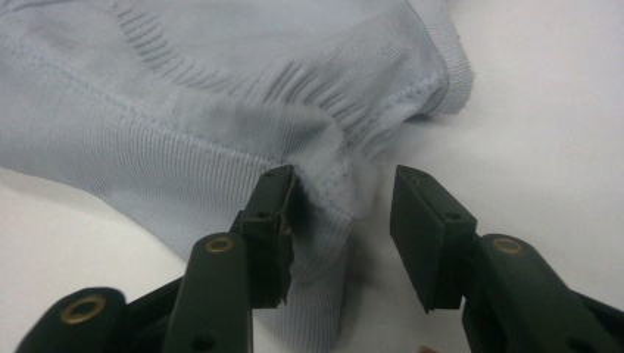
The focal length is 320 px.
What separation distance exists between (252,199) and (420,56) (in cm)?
9.0

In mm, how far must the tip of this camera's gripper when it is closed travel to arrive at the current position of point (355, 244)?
20

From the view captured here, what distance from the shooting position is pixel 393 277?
0.385 ft

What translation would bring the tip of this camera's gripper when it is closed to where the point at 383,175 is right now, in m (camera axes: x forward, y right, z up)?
(0.007, 0.018, 0.007)

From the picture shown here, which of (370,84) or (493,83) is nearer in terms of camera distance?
(370,84)

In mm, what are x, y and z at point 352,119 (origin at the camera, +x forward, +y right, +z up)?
(121, 15, 21)

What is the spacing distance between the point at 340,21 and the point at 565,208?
12.7cm

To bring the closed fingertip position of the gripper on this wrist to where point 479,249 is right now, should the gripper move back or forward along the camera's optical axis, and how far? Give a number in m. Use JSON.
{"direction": "back", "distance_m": 0.045}

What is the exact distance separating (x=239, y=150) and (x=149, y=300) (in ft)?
0.202

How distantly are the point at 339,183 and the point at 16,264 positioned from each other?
0.454ft

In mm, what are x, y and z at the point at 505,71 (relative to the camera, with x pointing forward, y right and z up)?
(150, 91, 50)

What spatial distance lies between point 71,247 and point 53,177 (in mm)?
32

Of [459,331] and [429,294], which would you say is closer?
[429,294]

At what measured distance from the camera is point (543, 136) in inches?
5.31

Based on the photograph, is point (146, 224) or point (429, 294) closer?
point (429, 294)

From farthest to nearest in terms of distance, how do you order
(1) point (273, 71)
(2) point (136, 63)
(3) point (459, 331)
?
(2) point (136, 63) > (1) point (273, 71) > (3) point (459, 331)

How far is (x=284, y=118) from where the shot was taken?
11.4 centimetres

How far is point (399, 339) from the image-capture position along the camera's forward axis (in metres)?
0.109

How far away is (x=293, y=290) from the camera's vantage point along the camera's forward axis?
96 mm

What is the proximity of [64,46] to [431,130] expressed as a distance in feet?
0.607

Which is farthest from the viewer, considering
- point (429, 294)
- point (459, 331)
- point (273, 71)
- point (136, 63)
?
point (136, 63)

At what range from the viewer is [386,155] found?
0.124m

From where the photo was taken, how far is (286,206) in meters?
0.082

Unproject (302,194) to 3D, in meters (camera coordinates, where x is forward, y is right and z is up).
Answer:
(0.097, -0.003, -0.006)

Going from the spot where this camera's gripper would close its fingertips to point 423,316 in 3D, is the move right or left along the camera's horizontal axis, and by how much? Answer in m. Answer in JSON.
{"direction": "right", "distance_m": 0.030}

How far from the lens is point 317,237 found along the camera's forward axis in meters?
0.096

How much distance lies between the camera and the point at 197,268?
62 millimetres
